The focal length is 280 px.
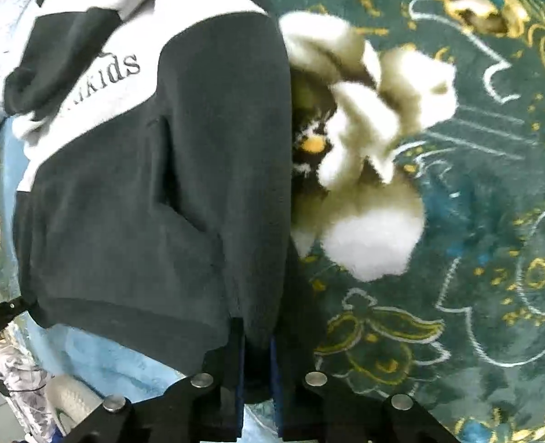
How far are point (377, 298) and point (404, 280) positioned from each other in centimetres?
1.6

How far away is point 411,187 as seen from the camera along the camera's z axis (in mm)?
113

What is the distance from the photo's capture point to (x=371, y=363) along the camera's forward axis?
0.403 feet

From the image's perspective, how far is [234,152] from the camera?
4.42 inches

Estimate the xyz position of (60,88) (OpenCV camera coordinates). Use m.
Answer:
(-0.168, -0.116, 0.161)

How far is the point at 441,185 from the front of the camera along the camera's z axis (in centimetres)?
10.7

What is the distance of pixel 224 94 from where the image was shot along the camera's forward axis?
0.111 metres

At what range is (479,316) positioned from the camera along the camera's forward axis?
0.333 ft

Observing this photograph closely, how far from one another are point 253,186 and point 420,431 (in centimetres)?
9.9

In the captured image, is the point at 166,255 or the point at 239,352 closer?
the point at 239,352

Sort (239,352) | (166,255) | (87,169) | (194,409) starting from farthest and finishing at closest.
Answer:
(87,169) → (166,255) → (239,352) → (194,409)

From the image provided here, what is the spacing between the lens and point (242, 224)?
0.358ft

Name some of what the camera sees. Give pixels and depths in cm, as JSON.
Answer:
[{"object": "green floral bedspread", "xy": [483, 214], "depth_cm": 10.0}]

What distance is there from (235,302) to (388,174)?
0.088m

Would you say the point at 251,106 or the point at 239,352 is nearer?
the point at 239,352

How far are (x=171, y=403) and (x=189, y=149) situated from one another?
9.9 centimetres

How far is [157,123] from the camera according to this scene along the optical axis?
0.126 m

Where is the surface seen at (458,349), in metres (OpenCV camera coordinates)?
(0.094, 0.060, 0.106)
